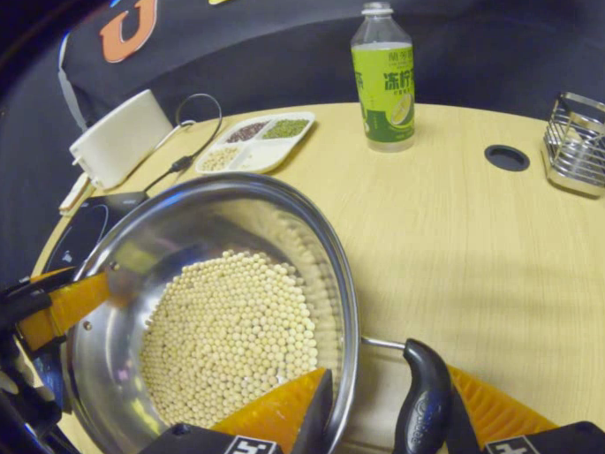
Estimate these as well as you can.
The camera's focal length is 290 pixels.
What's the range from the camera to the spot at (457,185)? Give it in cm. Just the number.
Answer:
25.9
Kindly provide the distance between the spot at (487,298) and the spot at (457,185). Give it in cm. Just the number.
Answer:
14.4
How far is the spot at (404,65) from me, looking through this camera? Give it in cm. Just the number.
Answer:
23.7
